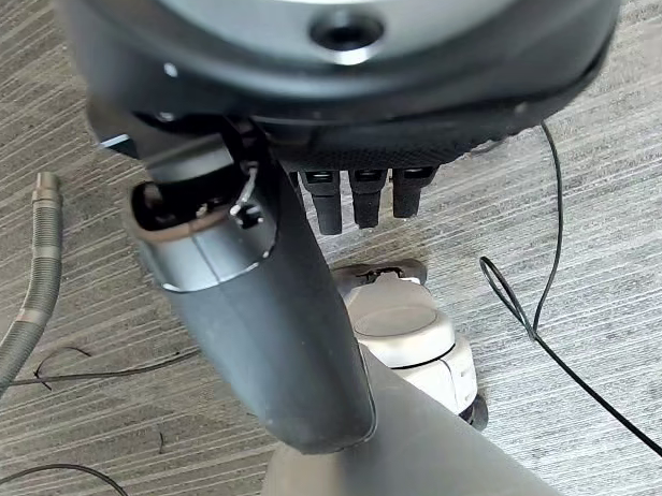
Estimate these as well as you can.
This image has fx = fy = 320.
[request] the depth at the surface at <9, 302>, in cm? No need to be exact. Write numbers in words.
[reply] sixty-six centimetres
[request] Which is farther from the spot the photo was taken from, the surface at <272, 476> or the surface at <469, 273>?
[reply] the surface at <469, 273>
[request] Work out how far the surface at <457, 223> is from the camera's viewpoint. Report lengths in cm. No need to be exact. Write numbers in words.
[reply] fifty-one centimetres
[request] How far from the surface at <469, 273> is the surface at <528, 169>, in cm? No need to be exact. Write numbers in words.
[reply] eighteen centimetres
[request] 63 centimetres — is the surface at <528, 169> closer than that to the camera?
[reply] yes
